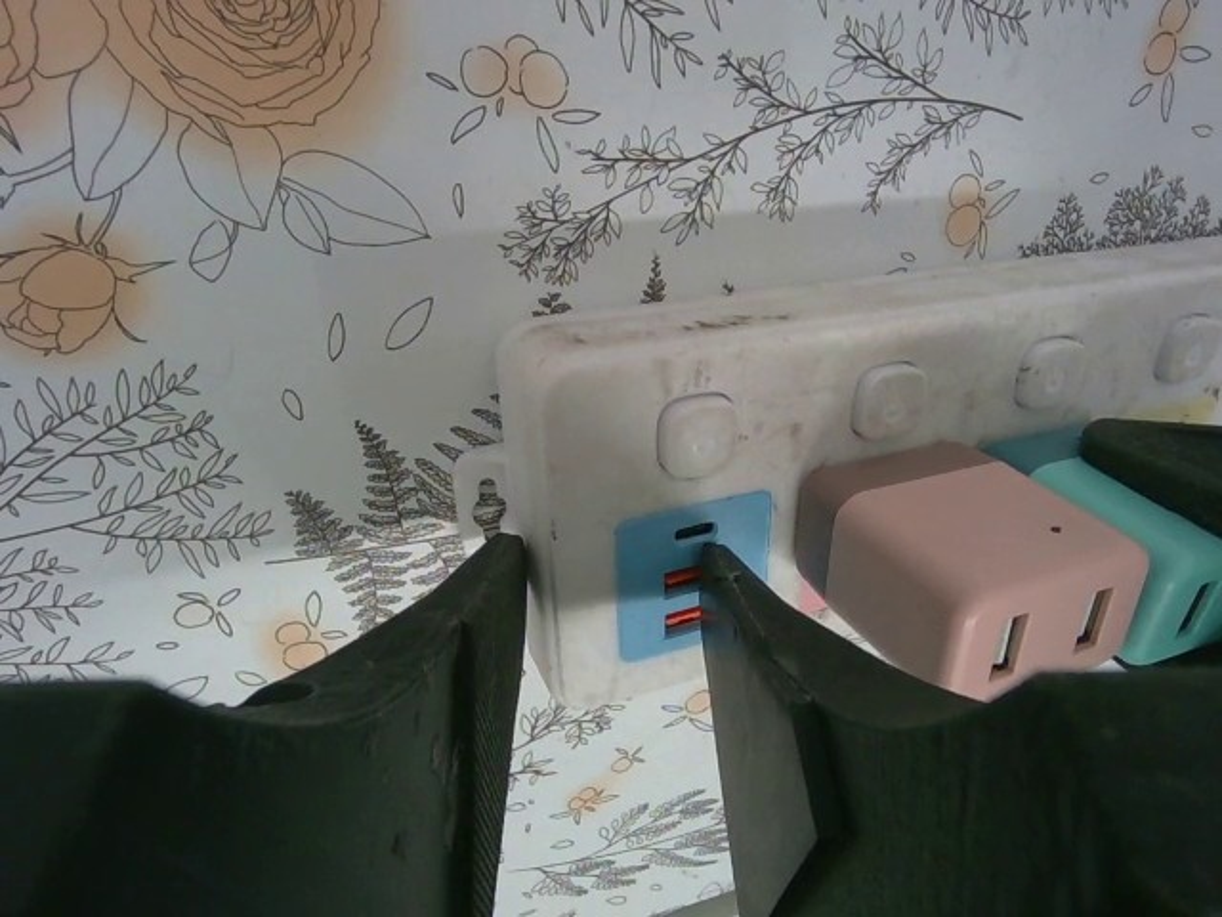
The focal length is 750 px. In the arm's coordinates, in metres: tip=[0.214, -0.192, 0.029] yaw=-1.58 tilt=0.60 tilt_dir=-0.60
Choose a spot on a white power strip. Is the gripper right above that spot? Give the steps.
White power strip: pixel (1114, 333)
Spot straight below the gripper: (610, 554)
Offset right in the picture ≈ 0.116 m
Offset up in the picture ≈ 0.037 m
Picture right, in the arm's axes = (cos(yaw), sin(yaw)) = (cos(-1.58), sin(-1.58)) = (-0.009, -1.000)
Picture up, in the arm's axes = (-sin(yaw), cos(yaw)) = (1.000, -0.009)
Move = offset right × picture right + offset up × picture up = 0.116 × (-0.009, -1.000) + 0.037 × (1.000, -0.009) = (0.036, -0.116) m
New position = tip + move = (0.214, -0.192) + (0.036, -0.116) = (0.250, -0.308) m
Length of the move = √(0.036² + (-0.116)²) = 0.121 m
Lined up (within 0.02 m)? 0.121 ≥ 0.02, so no
